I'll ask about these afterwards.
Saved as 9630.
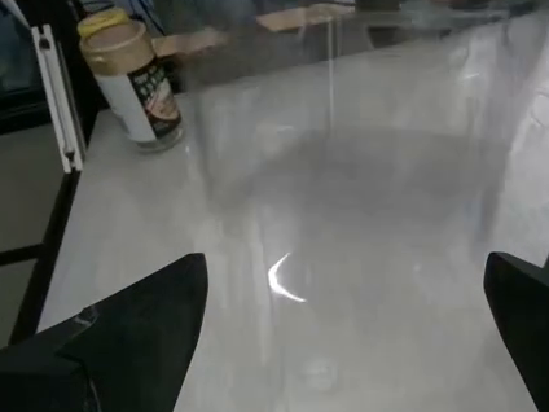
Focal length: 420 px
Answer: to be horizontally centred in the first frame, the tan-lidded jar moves right.
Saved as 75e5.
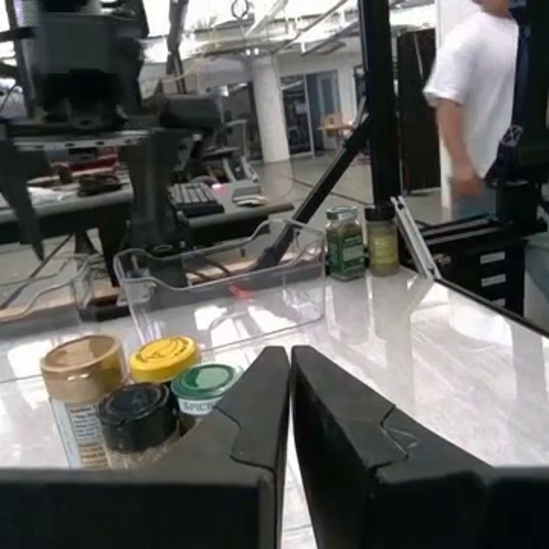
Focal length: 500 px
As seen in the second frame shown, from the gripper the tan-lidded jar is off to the left.
